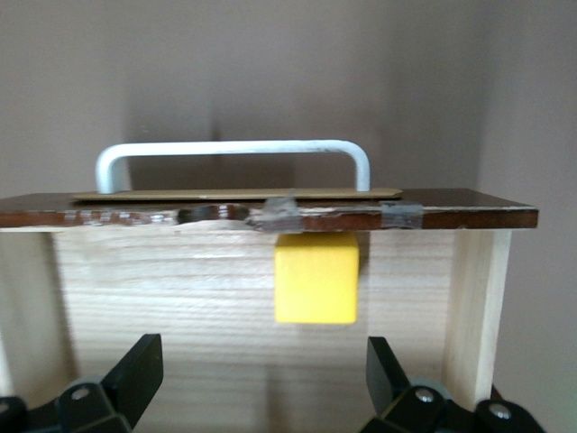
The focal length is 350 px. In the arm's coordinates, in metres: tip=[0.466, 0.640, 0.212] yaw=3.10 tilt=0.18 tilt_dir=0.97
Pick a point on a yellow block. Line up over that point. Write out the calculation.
Yellow block: at (315, 263)
Spot straight below the gripper: (280, 293)
Gap right in the picture ~ 0.022 m
Gap up in the picture ~ 0.020 m
Picture right, in the arm's axes = (cos(yaw), sin(yaw)) = (cos(3.10), sin(3.10)) = (-0.999, 0.042)
Picture up, in the arm's axes = (-sin(yaw), cos(yaw)) = (-0.042, -0.999)
Move = gap right * picture right + gap up * picture up = 0.022 * (-0.999, 0.042) + 0.020 * (-0.042, -0.999) = (-0.023, -0.019) m
Goal = tip + move = (0.466, 0.640) + (-0.023, -0.019) = (0.443, 0.621) m
Length of the move = sqrt((-0.023)**2 + (-0.019)**2) = 0.030 m
Lined up before the move (within 0.02 m)? 0.030 >= 0.02, so no
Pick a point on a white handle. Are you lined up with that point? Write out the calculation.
White handle: at (106, 167)
Spot straight below the gripper: (280, 293)
Gap right in the picture ~ -0.108 m
Gap up in the picture ~ 0.076 m
Picture right, in the arm's axes = (cos(yaw), sin(yaw)) = (cos(3.10), sin(3.10)) = (-0.999, 0.042)
Picture up, in the arm's axes = (-sin(yaw), cos(yaw)) = (-0.042, -0.999)
Move = gap right * picture right + gap up * picture up = -0.108 * (-0.999, 0.042) + 0.076 * (-0.042, -0.999) = (0.105, -0.080) m
Goal = tip + move = (0.466, 0.640) + (0.105, -0.080) = (0.571, 0.560) m
Length of the move = sqrt(0.105**2 + (-0.080)**2) = 0.132 m
Lined up (within 0.02 m)? 0.132 >= 0.02, so no
